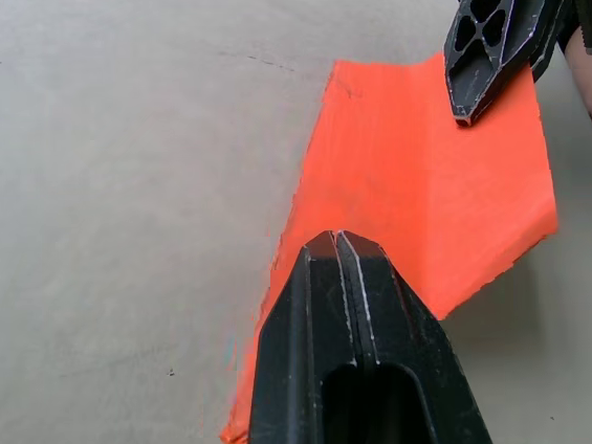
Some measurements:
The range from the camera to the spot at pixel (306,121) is 15.5 cm.
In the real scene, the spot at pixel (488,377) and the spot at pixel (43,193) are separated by 13.4 cm, point to point.
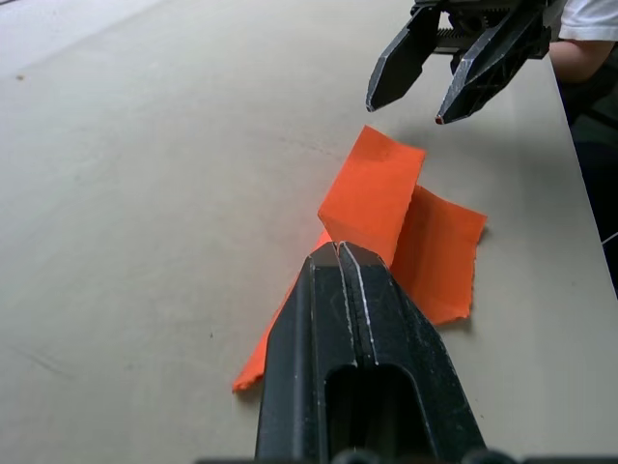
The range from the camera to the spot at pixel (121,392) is 12.1 cm.
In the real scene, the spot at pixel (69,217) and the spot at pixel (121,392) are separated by 8.1 cm, point to point.
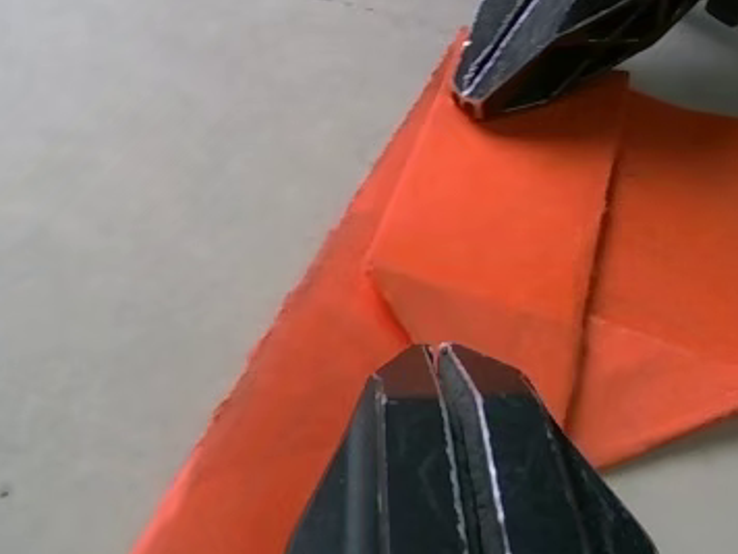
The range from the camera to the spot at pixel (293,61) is 15.6 cm.
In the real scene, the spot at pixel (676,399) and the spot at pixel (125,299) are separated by 7.7 cm, point to point.
